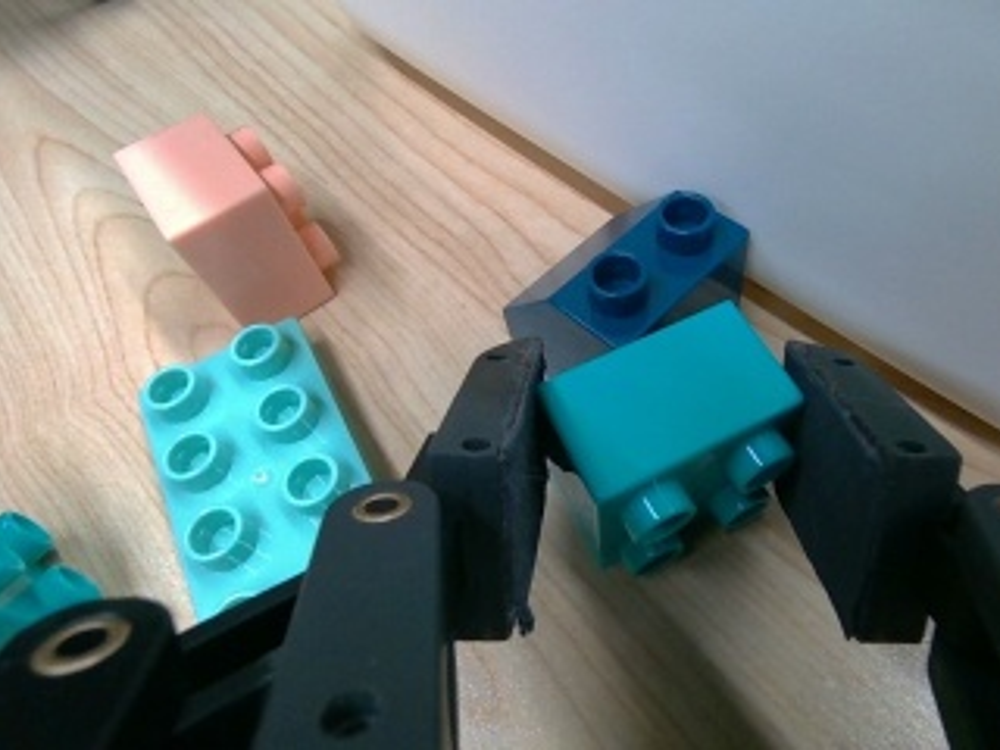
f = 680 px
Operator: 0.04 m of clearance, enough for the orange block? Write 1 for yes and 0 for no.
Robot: 1
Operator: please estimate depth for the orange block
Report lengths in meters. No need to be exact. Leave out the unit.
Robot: 0.12
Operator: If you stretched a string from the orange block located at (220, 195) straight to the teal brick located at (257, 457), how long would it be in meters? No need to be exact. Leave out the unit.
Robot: 0.05
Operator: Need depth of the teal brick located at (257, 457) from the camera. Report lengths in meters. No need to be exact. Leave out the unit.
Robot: 0.12
